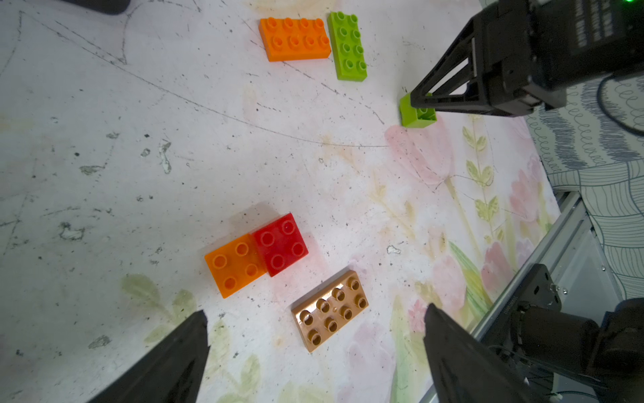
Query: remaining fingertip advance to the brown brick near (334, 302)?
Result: 7.1 cm.
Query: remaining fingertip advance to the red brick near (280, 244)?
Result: 6.6 cm.
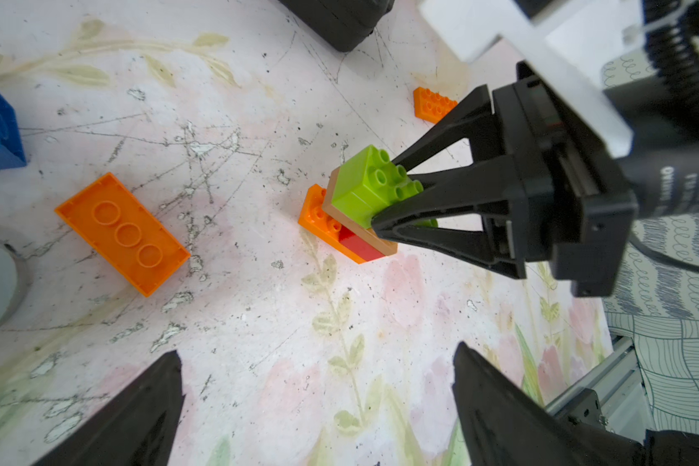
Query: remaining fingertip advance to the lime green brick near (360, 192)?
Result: 8.4 cm.
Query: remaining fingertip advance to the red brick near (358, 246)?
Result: 10.8 cm.
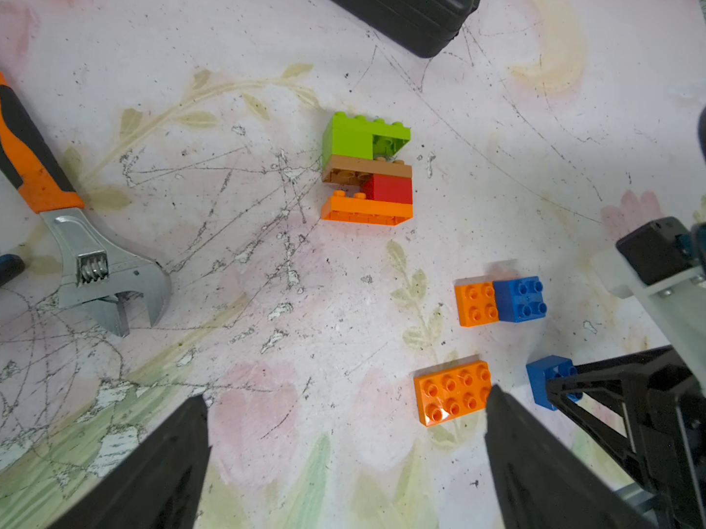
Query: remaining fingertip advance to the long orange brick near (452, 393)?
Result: 10.9 cm.
